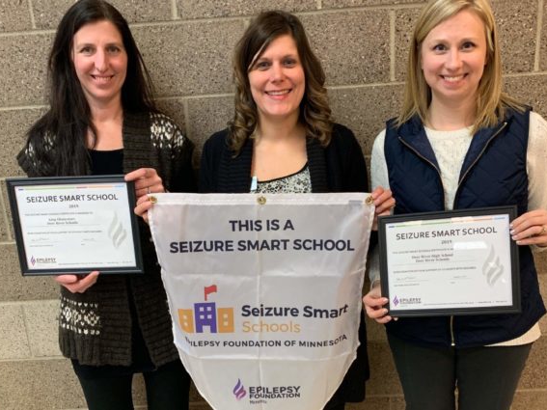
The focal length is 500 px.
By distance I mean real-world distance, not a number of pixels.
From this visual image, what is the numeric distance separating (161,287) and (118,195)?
14.0 inches

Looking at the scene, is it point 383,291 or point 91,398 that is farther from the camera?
point 91,398

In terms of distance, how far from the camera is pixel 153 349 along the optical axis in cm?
151

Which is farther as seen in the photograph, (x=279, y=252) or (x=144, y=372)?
(x=144, y=372)

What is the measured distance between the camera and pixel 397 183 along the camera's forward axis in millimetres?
1356

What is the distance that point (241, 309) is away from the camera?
137 cm

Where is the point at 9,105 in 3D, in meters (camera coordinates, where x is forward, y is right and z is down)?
(1.81, -0.97, -0.36)

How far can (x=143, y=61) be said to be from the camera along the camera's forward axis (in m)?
1.68

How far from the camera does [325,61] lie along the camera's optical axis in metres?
1.74

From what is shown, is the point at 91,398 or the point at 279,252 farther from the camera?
the point at 91,398

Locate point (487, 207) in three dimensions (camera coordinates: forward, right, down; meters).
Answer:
(1.21, 0.52, 0.01)

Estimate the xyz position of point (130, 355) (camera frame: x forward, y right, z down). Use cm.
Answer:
(149, -43, 45)

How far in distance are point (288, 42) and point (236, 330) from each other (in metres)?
0.82

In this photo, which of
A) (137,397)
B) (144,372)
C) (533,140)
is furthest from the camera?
(137,397)

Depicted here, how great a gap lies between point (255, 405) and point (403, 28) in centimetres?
131

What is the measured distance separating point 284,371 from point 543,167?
2.89 ft

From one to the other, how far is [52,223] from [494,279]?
1.20 meters

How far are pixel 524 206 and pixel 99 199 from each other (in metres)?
1.14

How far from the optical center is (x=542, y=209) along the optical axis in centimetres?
129

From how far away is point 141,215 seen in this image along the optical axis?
134cm

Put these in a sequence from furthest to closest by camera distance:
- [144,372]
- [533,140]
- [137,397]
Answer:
1. [137,397]
2. [144,372]
3. [533,140]

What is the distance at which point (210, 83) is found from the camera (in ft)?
5.85

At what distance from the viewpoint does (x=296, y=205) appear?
1.28 metres
